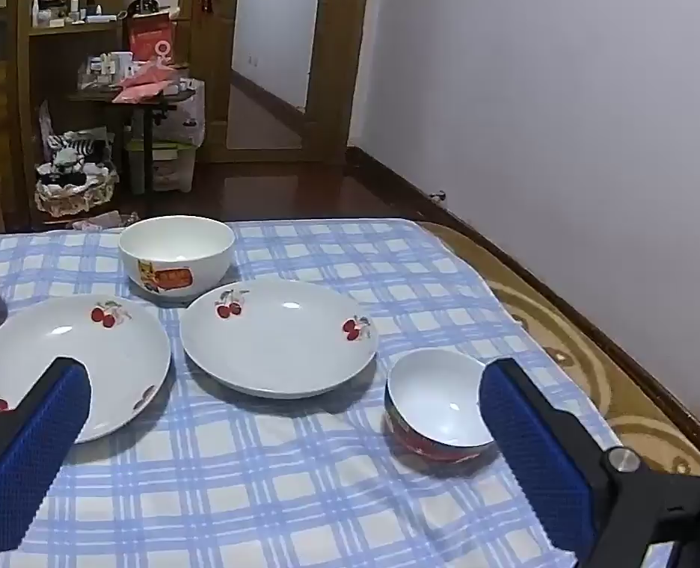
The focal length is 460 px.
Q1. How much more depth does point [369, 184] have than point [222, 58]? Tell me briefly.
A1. Looks like 0.442 meters.

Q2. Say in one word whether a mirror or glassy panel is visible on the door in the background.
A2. Yes

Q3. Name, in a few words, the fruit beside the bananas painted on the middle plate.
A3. No bananas; only cherries are painted.

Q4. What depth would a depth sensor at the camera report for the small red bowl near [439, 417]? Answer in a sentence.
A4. I'd say 0.395 meters.

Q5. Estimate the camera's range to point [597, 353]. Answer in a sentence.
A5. It's about 0.534 meters away.

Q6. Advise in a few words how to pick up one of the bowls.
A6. Grip the rim gently.

